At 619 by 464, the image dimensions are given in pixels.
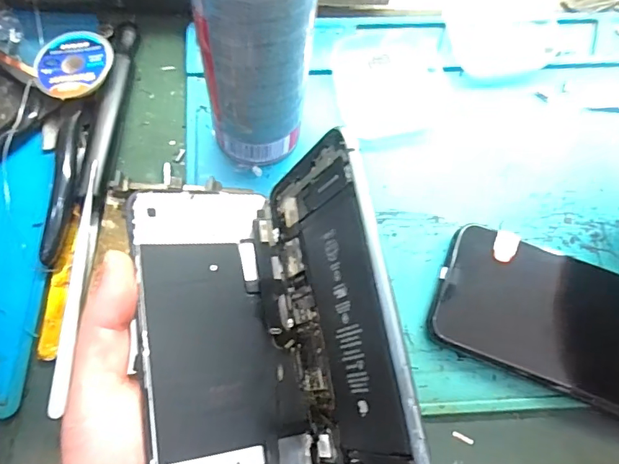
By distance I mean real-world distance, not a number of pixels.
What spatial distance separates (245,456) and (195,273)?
82mm

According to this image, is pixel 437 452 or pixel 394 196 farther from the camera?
pixel 394 196

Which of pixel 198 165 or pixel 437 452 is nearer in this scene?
pixel 437 452

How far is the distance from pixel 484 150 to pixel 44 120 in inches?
10.31

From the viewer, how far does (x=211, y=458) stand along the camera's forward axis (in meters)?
0.190

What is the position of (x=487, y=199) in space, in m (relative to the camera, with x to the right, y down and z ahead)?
(0.104, -0.018, 0.288)

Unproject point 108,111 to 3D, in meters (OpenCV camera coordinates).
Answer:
(-0.116, -0.070, 0.276)

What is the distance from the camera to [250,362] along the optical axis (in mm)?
211

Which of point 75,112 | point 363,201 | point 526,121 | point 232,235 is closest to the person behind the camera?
point 363,201

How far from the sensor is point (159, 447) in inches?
7.13

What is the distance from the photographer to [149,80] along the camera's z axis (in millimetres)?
305

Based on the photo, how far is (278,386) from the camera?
0.212m

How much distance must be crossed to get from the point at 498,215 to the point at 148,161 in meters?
0.206

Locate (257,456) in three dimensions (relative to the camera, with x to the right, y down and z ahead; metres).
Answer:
(-0.022, 0.096, 0.198)

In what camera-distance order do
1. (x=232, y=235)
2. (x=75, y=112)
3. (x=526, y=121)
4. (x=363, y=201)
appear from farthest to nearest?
(x=526, y=121) > (x=75, y=112) > (x=232, y=235) > (x=363, y=201)

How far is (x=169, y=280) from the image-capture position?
20.5cm

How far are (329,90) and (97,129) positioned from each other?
0.138 m

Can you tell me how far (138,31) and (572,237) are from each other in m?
0.291

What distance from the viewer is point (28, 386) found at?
22.9 centimetres

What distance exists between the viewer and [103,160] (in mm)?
267

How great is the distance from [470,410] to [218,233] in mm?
155

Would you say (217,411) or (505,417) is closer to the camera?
(217,411)

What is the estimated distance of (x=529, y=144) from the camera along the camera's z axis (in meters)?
0.302
